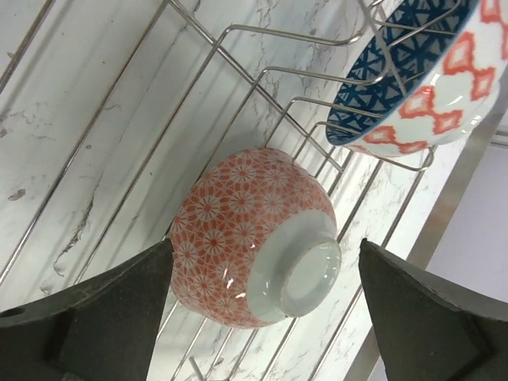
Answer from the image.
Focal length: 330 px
Relative to the blue patterned bowl at column 413, row 68, is the gripper positioned on the left or the right in this image?
left
The blue patterned bowl at column 413, row 68 doesn't move. Which way, right or left, does the red-orange floral bowl at column 245, row 237 need to travel in the image to reach it?
right
Which vertical direction in the frame gets the red-orange floral bowl at column 245, row 237 over to the blue patterned bowl at column 413, row 68?
up
